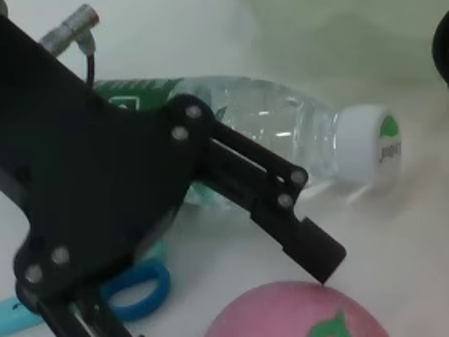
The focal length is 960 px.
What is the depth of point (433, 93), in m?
0.466
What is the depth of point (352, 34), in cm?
44.0
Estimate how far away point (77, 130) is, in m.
0.313
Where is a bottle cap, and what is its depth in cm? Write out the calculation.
Position in the image: (368, 136)
Endpoints: (367, 106), (367, 182)
Apparent size = 182 - 106 = 76 px
True size ≈ 3.2 cm
Depth = focal length × true size / apparent size = 960 × 3.2 / 76 = 40.4 cm
